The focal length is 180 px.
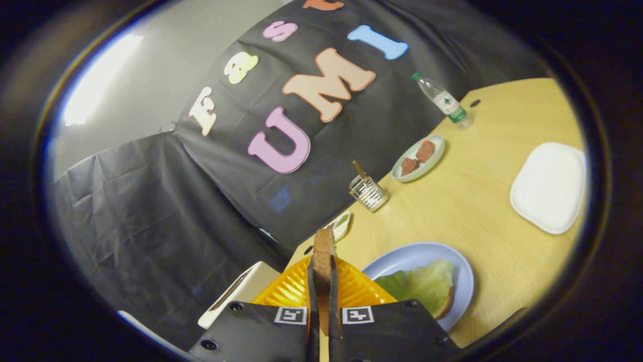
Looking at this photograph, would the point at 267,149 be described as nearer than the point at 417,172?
No

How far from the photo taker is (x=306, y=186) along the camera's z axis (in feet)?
2.989

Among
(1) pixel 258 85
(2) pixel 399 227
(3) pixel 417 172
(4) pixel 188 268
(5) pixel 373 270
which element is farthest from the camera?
(1) pixel 258 85

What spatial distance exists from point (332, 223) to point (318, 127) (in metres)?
0.497

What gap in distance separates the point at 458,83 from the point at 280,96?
898mm

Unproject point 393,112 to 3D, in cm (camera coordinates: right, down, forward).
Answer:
(31.7, -35.3, 71.8)

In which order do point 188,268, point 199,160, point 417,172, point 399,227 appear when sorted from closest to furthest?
1. point 399,227
2. point 417,172
3. point 188,268
4. point 199,160

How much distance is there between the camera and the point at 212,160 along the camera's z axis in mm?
1017

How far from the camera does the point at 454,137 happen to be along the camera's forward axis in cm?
44.7

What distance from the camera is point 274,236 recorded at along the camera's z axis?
1.001 metres

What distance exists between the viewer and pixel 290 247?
1.002 m

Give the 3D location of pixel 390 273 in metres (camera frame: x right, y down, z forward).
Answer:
(0.111, 0.171, 0.244)

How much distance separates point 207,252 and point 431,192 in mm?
925

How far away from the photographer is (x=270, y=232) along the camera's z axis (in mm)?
1001

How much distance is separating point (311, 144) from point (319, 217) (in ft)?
1.394

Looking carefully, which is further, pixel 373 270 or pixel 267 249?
pixel 267 249

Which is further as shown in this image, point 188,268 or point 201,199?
point 201,199

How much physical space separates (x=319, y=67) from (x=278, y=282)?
96.0 cm

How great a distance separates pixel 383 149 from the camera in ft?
2.546

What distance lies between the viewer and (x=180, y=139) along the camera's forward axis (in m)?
1.070

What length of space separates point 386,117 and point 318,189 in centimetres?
51.0

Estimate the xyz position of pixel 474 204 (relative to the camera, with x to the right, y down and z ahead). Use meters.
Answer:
(0.250, 0.042, 0.217)

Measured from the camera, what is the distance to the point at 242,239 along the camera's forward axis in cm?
86.4
